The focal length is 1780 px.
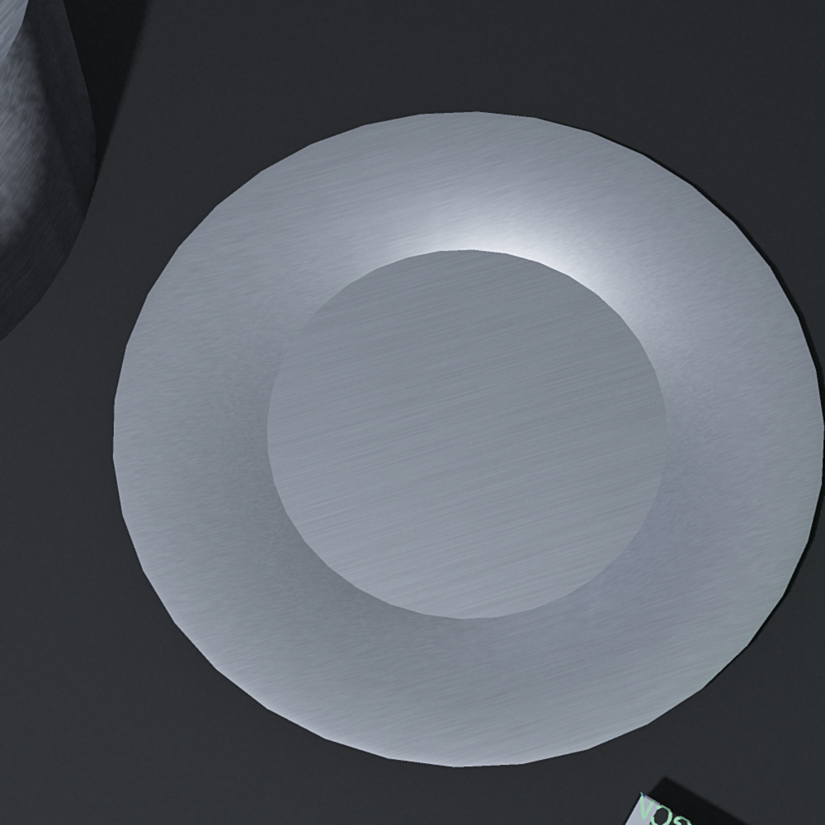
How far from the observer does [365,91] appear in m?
0.635

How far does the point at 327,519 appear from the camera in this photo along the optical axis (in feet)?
1.860

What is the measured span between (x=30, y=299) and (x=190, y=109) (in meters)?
0.092

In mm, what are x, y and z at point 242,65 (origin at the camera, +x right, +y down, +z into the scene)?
(-61, -124, 640)

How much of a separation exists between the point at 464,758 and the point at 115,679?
11.2 cm

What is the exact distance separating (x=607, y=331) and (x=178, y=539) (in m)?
0.157

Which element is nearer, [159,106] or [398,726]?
[398,726]

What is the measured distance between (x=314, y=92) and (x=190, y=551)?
18.0cm

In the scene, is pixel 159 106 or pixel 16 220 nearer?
pixel 16 220

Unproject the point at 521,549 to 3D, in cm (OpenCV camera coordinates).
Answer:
(3.4, 4.3, 56.2)

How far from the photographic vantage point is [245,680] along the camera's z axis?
0.536 metres

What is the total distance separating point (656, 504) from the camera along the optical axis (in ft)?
1.861

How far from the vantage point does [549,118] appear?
0.630m

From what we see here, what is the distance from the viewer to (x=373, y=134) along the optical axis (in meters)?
0.612

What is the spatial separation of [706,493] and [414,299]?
117 mm

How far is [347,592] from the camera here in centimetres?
55.6

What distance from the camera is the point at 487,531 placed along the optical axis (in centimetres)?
56.5

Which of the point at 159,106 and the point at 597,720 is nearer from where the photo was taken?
the point at 597,720

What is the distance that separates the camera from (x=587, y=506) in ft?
1.862

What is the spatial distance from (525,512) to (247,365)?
10.3 cm

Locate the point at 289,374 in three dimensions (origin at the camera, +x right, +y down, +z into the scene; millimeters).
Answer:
(-41, -13, 587)
